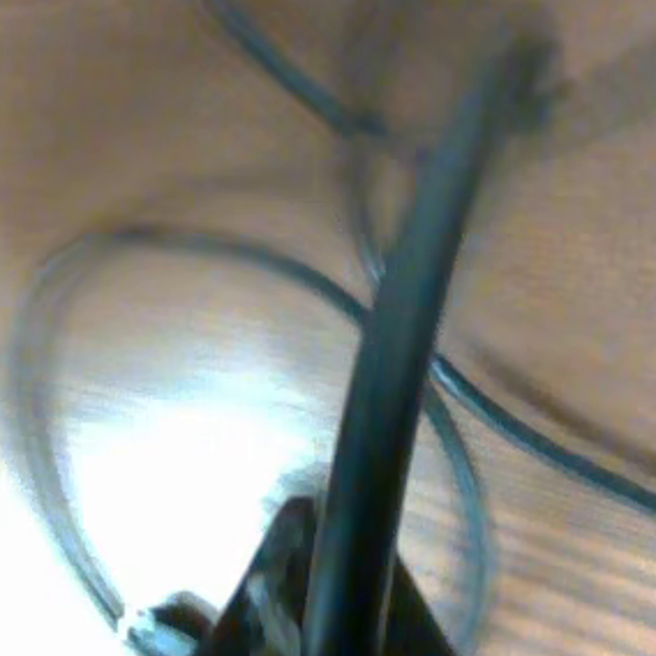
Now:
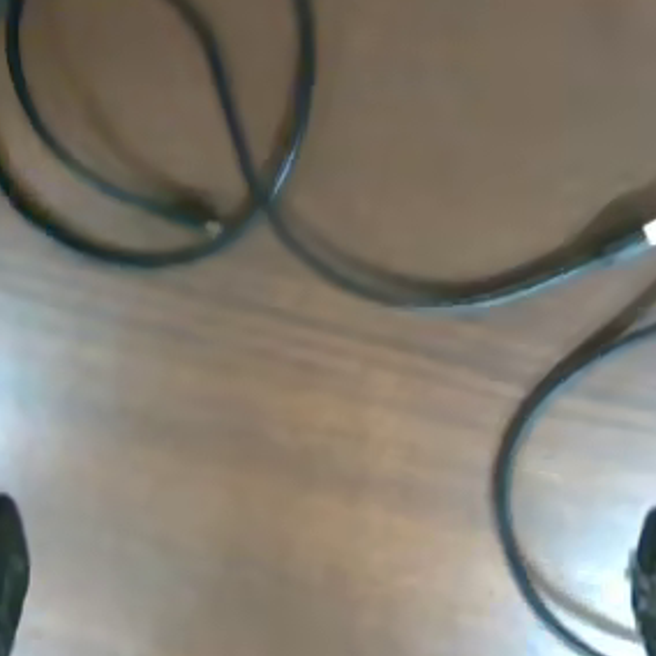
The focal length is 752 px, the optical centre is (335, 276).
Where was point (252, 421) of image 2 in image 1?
out of view
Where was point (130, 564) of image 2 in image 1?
out of view
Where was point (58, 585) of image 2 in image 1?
out of view
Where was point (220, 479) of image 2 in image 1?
out of view
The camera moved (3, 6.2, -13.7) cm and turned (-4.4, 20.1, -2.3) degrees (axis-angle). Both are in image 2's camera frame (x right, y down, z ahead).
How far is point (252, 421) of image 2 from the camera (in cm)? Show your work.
In image 1: out of view, so can't triangulate
Depth by eye ~ 35.2 cm
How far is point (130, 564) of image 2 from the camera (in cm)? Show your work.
In image 1: out of view, so can't triangulate
Depth by eye ~ 38.1 cm
